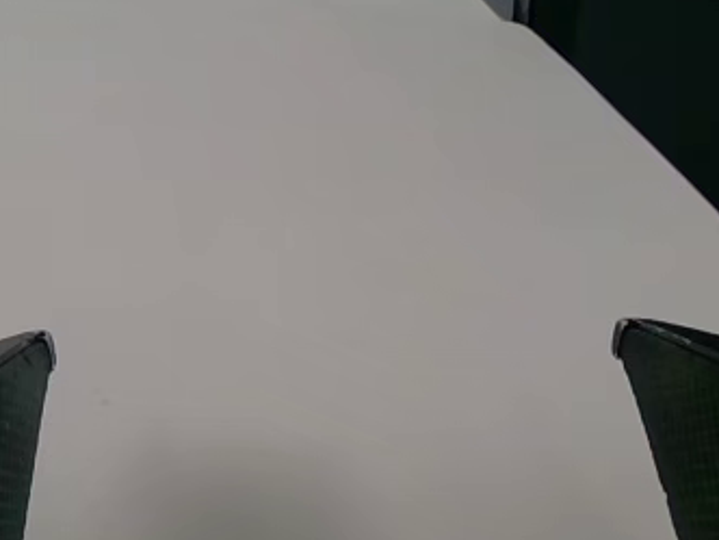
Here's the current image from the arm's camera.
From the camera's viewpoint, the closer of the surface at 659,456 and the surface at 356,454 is the surface at 659,456.
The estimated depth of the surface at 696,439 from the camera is 9.2 cm.
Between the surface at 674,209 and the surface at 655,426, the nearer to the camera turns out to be the surface at 655,426.
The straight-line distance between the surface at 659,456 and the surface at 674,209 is 25.7 cm.
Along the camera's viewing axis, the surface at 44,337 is 9.8 cm out.
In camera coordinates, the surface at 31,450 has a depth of 9.4 cm.
